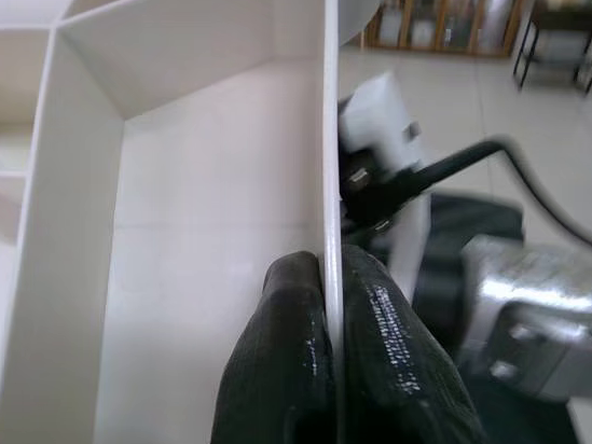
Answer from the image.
Operator: how far away is pixel (x=129, y=64) from the camera in this shot
(in inches) Answer in JSON.
Robot: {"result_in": 5.7}
Operator: What's the distance from my viewpoint to pixel (x=80, y=73)? (in inches) Answer in JSON.
Robot: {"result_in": 5.6}
Operator: What's the distance to pixel (x=285, y=174) from the camera position? (in inches) Answer in JSON.
Robot: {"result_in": 5.4}
Operator: From where the camera stands, is pixel (x=258, y=327) or pixel (x=146, y=307) closer? Answer in JSON.
Robot: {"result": "pixel (x=258, y=327)"}
Operator: How far does the camera sit from pixel (x=100, y=51)? (in inches) Answer in JSON.
Robot: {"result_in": 5.4}
Operator: Please verify whether the lens is less than 6 inches from pixel (x=508, y=328). Answer in JSON.
Robot: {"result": false}
Operator: Distance of pixel (x=285, y=174) relative to pixel (x=129, y=64)? (in inches) Answer in JSON.
Robot: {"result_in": 2.5}
